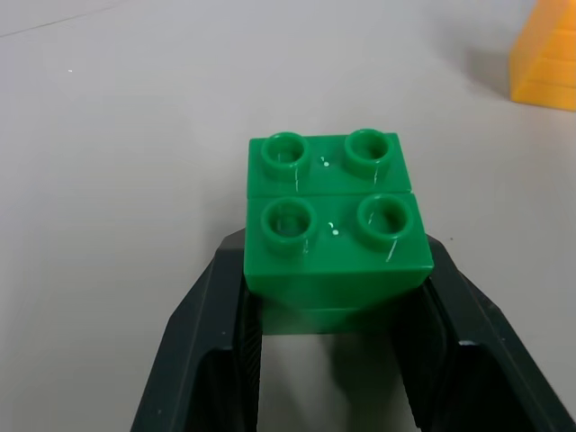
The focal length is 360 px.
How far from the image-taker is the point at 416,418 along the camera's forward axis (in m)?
0.071

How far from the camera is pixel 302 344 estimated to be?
84mm

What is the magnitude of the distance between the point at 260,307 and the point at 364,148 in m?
0.042

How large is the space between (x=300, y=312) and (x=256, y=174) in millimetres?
32

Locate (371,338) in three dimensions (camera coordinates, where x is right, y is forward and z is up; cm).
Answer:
(2.0, 8.5, -3.0)

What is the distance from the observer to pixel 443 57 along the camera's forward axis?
155 millimetres

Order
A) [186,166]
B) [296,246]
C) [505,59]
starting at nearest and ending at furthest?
[296,246] < [186,166] < [505,59]

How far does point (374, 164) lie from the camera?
7.3 cm

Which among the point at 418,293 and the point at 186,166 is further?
the point at 186,166

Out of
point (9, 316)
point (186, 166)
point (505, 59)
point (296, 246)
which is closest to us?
point (296, 246)

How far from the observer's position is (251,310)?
0.070m

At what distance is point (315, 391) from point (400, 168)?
54mm

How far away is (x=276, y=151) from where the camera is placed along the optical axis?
80mm

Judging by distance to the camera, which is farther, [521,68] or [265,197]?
[521,68]

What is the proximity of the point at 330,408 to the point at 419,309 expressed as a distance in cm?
3.1

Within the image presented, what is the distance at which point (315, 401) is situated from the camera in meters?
0.079

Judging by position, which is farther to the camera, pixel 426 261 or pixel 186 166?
pixel 186 166

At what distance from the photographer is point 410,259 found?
0.212 ft

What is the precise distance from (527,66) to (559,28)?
17 millimetres

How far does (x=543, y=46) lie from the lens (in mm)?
115

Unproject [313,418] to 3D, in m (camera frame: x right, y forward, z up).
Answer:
(0.005, 0.078, -0.045)

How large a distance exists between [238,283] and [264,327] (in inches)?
0.68

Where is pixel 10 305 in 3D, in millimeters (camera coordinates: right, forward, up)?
(-76, 95, -25)
